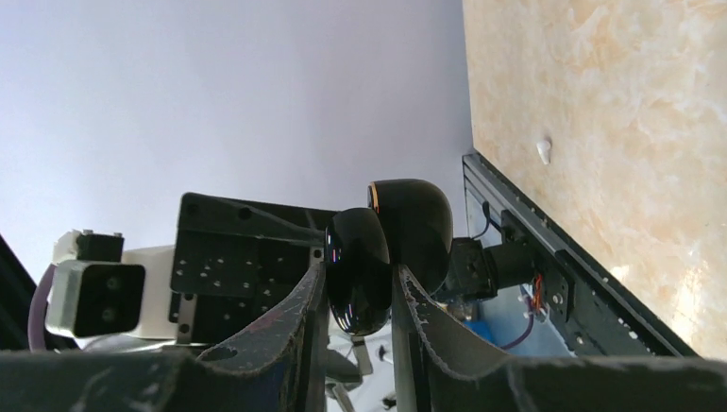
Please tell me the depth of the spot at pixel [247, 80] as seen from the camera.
72.7 centimeters.
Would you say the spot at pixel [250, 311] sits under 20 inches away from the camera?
Yes.
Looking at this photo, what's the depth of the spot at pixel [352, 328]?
13.5 centimeters.
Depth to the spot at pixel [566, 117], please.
42.1 centimeters.
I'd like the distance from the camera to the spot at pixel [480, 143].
70.9 centimeters.
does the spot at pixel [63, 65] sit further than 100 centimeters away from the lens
No.
